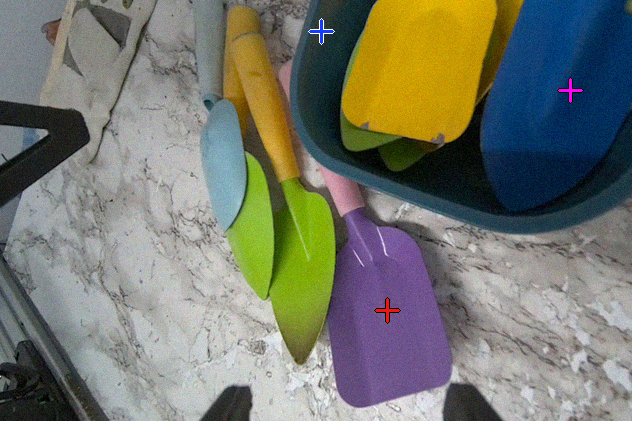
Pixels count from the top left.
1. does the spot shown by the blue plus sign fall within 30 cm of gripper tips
Yes
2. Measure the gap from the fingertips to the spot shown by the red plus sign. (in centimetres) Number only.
13.2
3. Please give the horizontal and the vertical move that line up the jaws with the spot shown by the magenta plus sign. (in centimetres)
10.6 right, 4.9 up
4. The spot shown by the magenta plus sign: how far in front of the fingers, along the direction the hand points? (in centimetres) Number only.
11.5
